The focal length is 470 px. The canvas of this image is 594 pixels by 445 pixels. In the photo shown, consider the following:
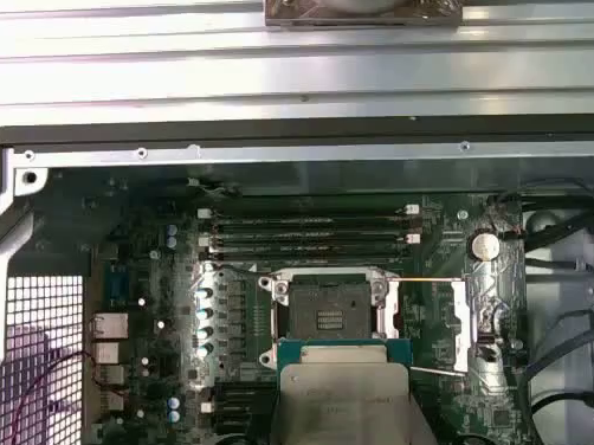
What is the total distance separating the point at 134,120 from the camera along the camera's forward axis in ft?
1.268

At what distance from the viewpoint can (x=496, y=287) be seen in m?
0.334

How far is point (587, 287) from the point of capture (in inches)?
13.50

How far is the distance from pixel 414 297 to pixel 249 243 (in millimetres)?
127

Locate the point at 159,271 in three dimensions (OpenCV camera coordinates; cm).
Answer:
(-10.2, 3.6, 35.0)

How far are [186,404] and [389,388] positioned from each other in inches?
8.93

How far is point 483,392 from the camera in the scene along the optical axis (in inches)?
12.91

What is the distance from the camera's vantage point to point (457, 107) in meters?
0.370

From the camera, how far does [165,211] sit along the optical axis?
35.3 cm

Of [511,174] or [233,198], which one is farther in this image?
[233,198]

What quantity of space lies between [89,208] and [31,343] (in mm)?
80

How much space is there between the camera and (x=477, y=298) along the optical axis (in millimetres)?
334

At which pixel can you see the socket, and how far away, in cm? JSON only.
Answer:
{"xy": [328, 315], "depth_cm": 33.6}

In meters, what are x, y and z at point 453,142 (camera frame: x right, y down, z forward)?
(0.066, -0.034, 0.197)

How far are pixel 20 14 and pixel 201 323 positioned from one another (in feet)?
0.971

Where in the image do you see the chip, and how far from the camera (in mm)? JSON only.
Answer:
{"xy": [343, 421], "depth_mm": 154}

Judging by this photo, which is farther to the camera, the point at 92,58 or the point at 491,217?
the point at 92,58

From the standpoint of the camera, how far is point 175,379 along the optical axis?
342 millimetres

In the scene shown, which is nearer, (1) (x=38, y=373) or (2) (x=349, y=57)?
(1) (x=38, y=373)
